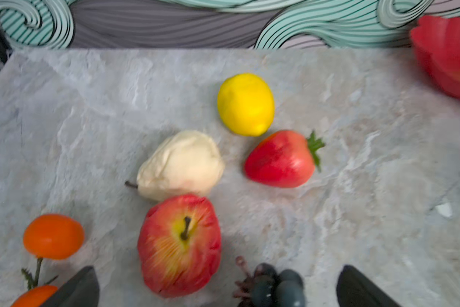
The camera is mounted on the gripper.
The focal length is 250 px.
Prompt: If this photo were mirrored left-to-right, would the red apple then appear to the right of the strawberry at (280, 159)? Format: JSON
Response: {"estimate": "yes"}

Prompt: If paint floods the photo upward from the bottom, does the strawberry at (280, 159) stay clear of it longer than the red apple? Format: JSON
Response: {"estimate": "yes"}

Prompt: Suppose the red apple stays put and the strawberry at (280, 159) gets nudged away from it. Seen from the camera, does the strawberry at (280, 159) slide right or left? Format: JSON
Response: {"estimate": "right"}

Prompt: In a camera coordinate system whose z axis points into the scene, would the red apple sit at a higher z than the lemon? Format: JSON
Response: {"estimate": "no"}

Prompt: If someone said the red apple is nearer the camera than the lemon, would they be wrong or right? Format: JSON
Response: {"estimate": "right"}

